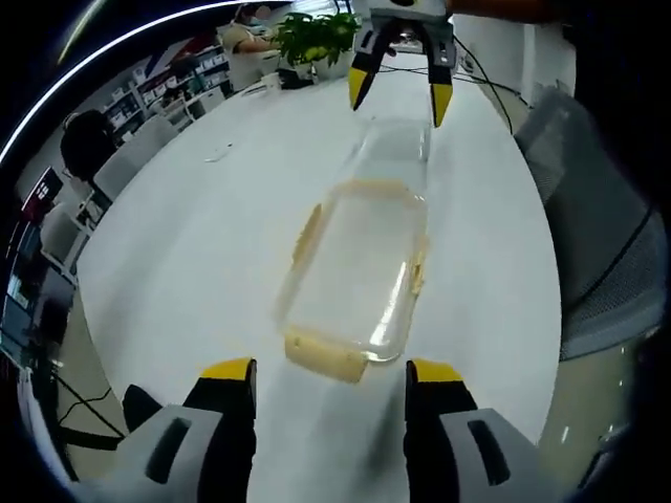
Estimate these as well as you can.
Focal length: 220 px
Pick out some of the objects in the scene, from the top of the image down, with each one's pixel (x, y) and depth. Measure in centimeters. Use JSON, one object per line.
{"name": "white chair", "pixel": [213, 97], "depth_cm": 227.9}
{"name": "white chair", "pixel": [176, 112], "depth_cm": 192.7}
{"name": "clear glass container", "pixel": [389, 150], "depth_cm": 28.9}
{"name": "clear container lid", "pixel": [346, 300], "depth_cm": 18.1}

